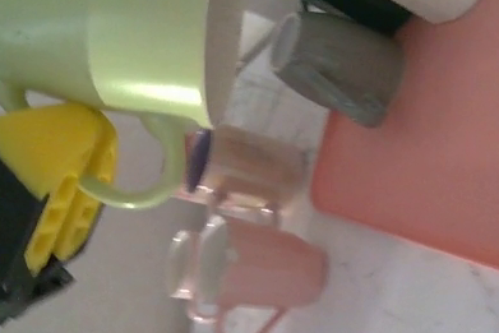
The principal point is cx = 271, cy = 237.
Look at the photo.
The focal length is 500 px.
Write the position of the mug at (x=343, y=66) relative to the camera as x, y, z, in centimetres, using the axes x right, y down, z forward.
[6.2, -14.6, 42.8]
